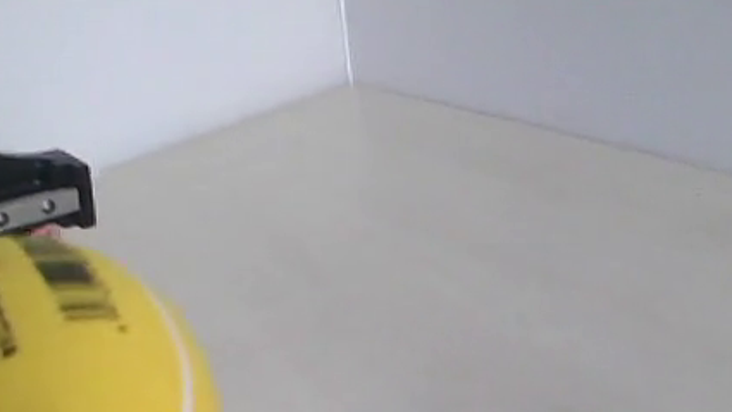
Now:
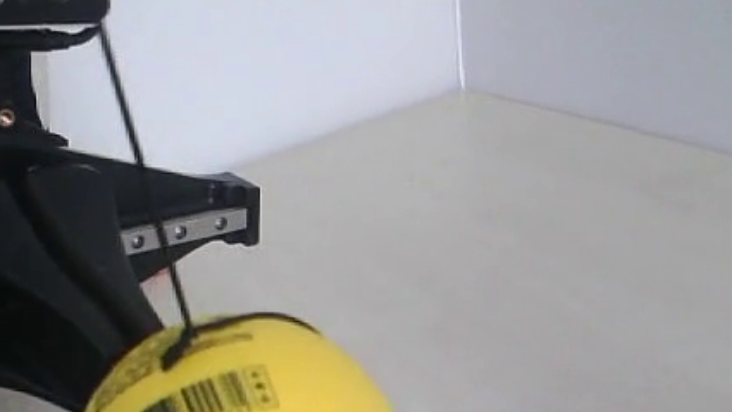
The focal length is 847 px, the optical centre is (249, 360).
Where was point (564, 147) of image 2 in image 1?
[447, 139]
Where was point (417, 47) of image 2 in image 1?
[304, 42]
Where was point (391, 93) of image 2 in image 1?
[280, 89]
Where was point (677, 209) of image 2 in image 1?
[552, 196]
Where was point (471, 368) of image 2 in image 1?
[355, 358]
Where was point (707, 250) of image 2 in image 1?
[579, 235]
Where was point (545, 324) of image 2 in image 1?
[427, 312]
